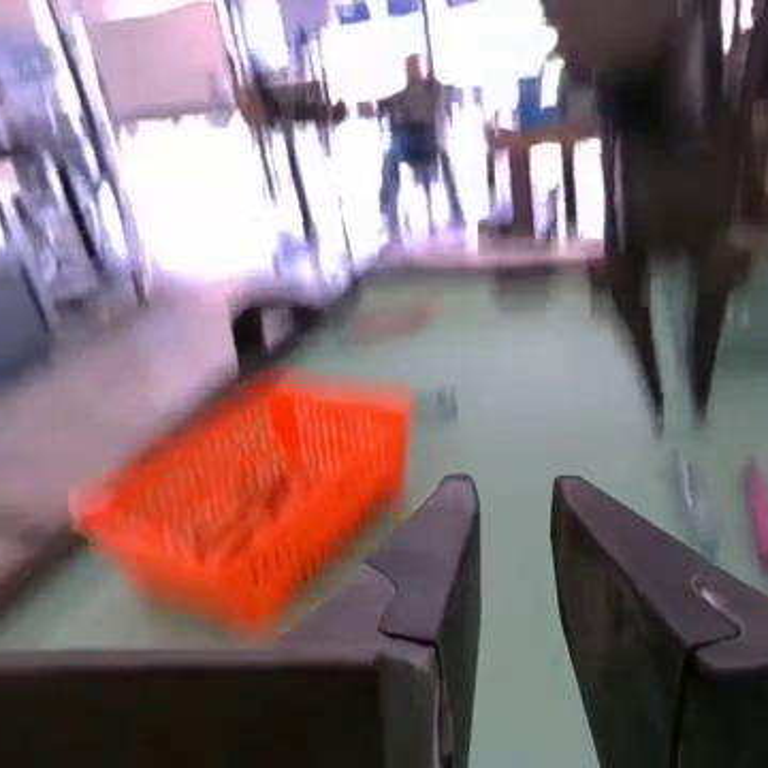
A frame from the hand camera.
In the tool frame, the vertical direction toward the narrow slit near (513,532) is down.
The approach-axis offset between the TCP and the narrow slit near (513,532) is 0.25 m.
